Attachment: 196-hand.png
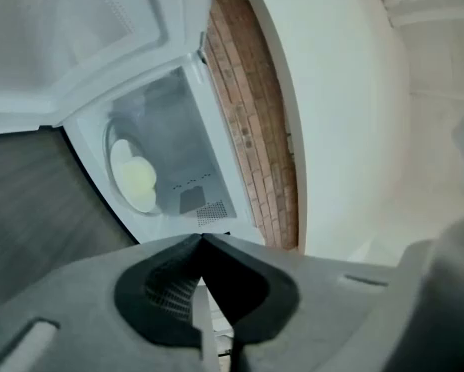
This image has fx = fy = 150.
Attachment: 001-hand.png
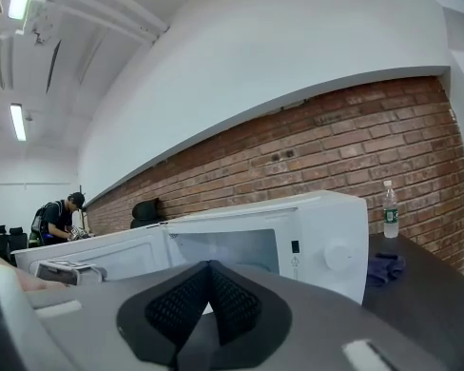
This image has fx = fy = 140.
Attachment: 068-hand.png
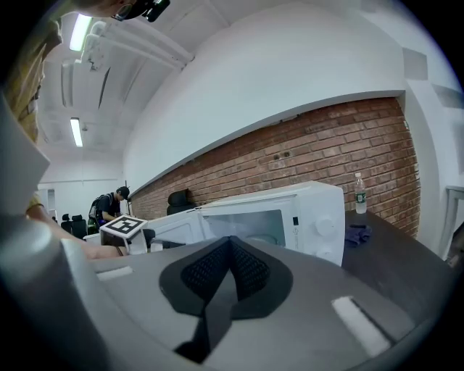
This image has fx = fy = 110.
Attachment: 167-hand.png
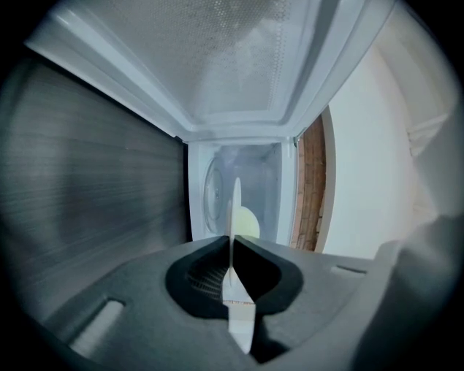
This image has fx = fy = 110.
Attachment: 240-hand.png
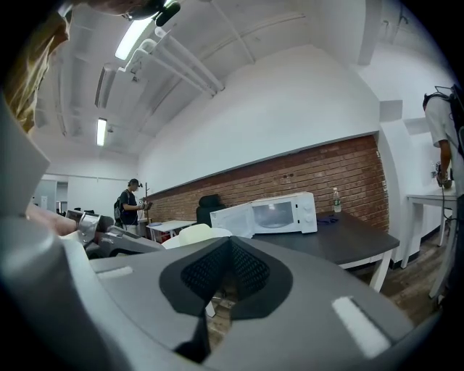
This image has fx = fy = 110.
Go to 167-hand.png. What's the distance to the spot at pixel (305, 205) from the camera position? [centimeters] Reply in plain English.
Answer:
It's about 67.6 centimetres away.
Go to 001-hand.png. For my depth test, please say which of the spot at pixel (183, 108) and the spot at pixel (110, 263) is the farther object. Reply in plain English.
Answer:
The more distant is the spot at pixel (183, 108).
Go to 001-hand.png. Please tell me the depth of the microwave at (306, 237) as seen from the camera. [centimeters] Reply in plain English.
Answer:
I'd estimate 20.4 centimetres.
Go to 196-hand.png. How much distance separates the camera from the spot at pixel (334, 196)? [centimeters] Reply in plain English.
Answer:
Approximately 98.7 centimetres.
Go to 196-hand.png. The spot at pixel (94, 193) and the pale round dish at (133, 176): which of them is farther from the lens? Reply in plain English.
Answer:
The pale round dish at (133, 176) is deeper.
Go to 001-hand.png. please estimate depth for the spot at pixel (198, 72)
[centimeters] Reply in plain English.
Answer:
Estimated at 76.8 centimetres.
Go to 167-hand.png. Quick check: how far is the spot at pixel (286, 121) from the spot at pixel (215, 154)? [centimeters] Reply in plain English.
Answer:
They're about 22.8 centimetres apart.
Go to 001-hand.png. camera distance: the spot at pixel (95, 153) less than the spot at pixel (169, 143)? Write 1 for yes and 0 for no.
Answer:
0
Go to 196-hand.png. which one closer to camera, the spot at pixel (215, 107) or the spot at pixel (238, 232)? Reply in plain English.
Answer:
The spot at pixel (215, 107).
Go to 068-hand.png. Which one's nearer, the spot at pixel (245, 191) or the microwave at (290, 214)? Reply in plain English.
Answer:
The nearer one is the microwave at (290, 214).
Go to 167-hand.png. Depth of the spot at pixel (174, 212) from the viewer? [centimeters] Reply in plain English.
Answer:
Its depth is about 22.3 centimetres.
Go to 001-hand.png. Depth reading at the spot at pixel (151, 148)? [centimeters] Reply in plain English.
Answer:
Roughly 96.7 centimetres.
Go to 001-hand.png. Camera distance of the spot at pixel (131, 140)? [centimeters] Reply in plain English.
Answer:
Maybe 111.4 centimetres.
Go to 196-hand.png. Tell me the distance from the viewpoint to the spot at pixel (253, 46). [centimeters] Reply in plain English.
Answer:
Close to 54.4 centimetres.
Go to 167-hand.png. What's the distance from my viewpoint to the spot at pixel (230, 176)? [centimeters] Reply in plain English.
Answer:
Around 50.1 centimetres.
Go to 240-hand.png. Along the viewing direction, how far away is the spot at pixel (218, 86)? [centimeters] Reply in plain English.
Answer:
The camera is 145.5 centimetres from the spot at pixel (218, 86).
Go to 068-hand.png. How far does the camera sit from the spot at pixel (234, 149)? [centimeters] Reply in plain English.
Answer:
It's about 87.2 centimetres away.
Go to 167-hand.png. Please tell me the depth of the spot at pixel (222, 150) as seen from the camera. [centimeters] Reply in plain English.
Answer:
That's 38.9 centimetres.
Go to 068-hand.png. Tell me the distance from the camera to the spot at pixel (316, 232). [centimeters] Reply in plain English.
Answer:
Around 19.3 centimetres.
